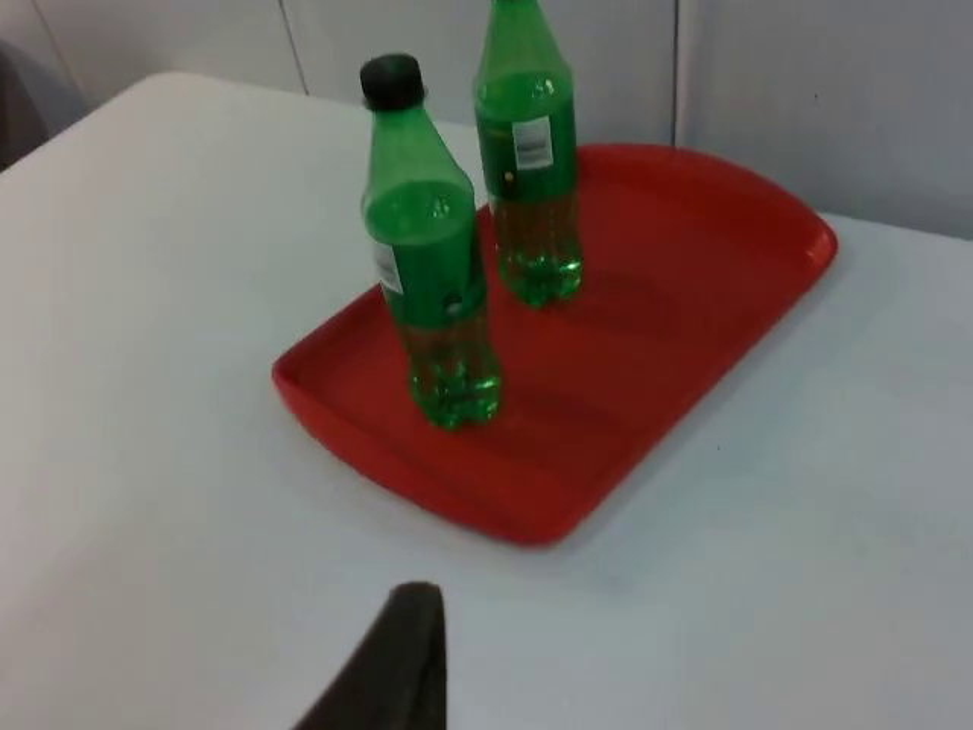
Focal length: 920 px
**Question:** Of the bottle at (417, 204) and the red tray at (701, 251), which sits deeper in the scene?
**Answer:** the red tray

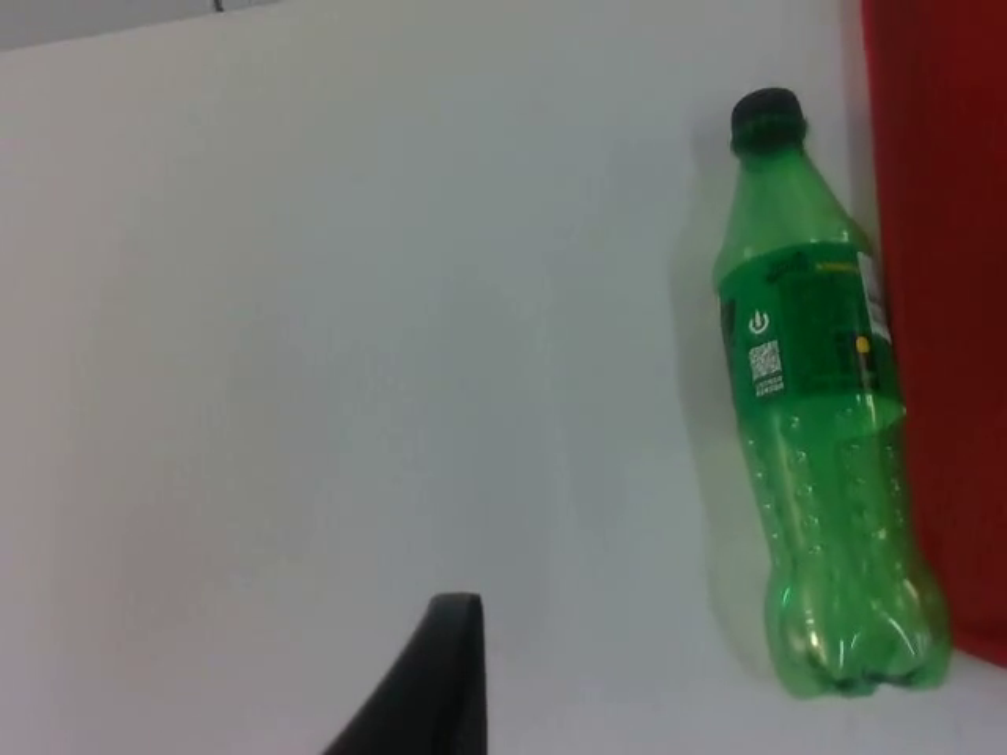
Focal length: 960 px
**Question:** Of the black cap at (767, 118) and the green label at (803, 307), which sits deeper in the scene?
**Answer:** the black cap

